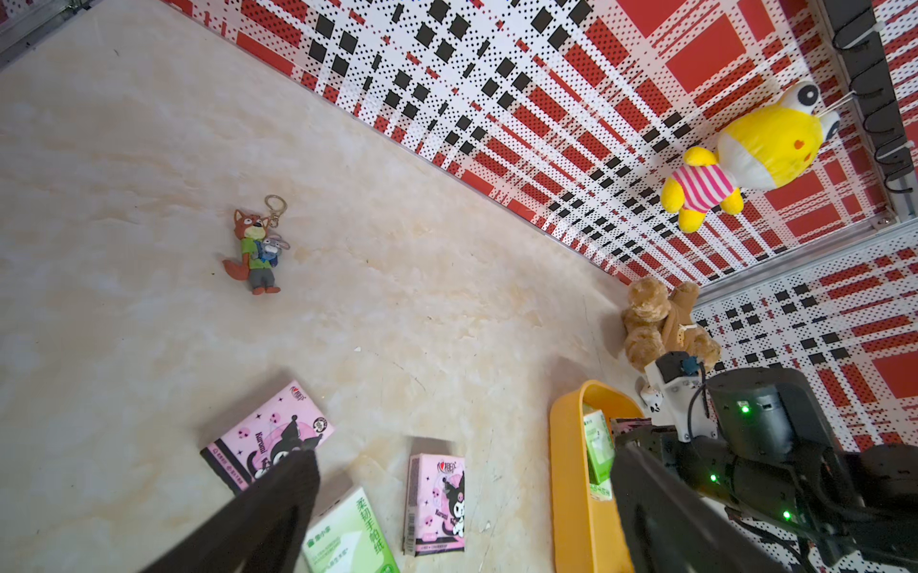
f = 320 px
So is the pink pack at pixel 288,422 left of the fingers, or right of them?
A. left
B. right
A.
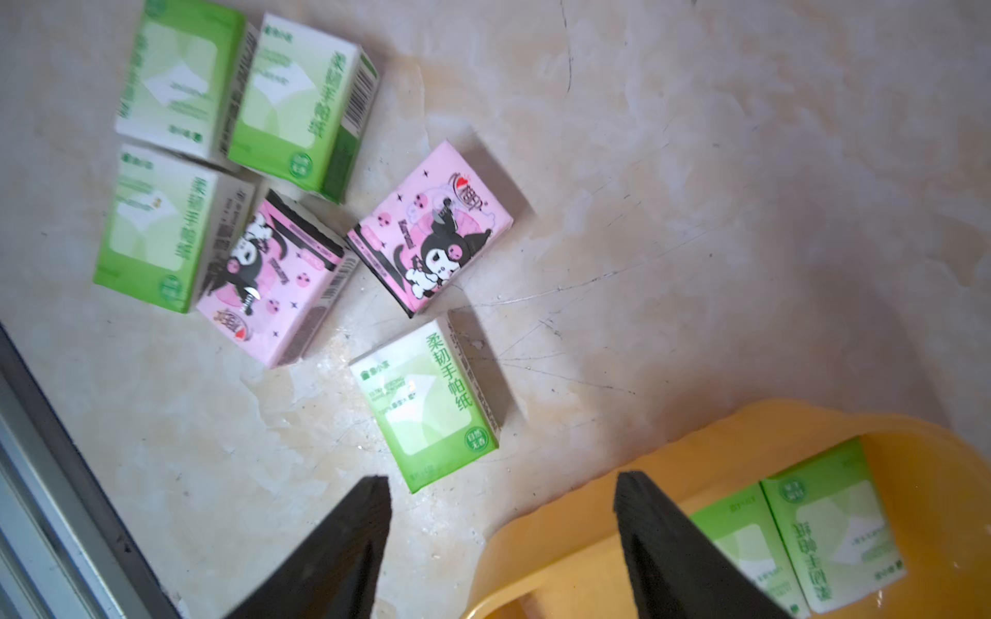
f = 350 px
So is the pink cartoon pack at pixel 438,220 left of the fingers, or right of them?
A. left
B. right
A.
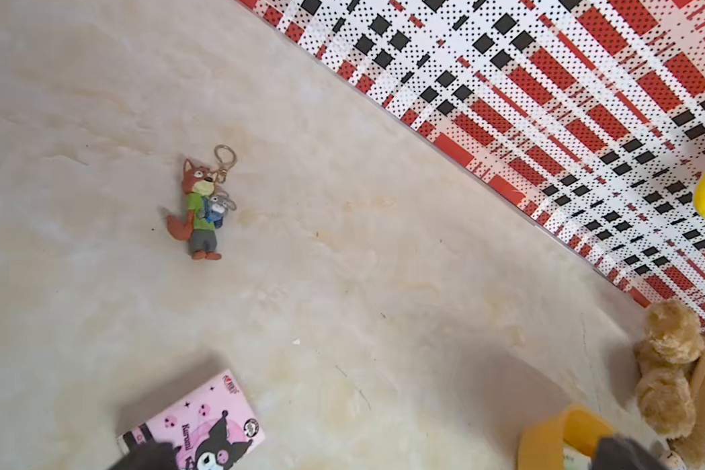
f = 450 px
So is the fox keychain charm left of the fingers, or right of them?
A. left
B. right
A.
